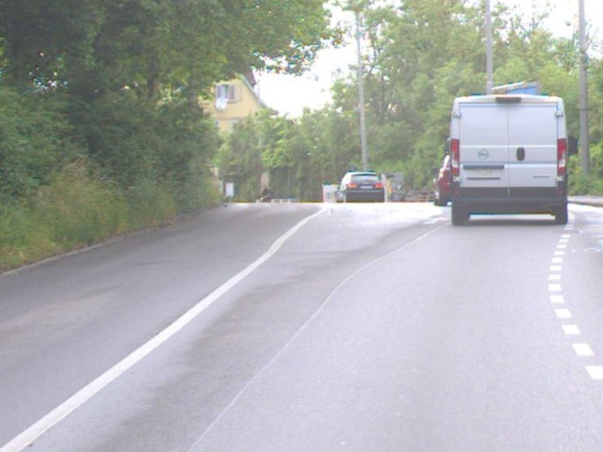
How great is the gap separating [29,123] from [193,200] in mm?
22025

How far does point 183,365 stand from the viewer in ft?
62.9

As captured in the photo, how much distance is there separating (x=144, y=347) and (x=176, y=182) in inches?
1505

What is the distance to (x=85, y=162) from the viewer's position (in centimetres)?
5067

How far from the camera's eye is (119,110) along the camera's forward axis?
2137 inches

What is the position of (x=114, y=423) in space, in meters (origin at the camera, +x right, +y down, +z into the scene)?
(-1.02, 1.07, 15.52)

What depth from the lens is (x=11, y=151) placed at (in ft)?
128

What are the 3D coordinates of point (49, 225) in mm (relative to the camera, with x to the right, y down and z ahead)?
(-3626, -18, 41093)

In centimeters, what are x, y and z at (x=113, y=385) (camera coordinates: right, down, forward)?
(-119, 100, 1803)

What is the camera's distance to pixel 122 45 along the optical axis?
54587 millimetres

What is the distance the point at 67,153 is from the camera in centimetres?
4468

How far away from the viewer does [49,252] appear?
39105 mm

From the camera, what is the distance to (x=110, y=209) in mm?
48794

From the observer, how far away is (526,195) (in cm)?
4760
